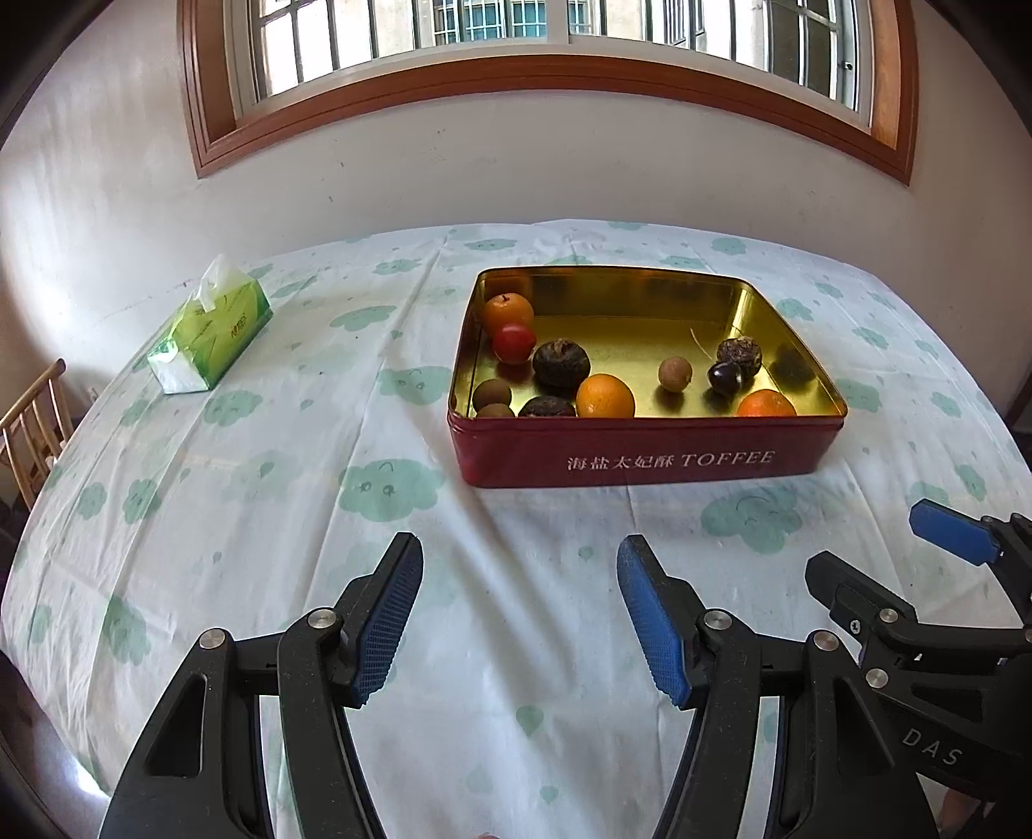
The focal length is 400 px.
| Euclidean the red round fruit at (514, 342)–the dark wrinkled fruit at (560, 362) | 1.6 inches |
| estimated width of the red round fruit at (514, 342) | 1.2 inches |
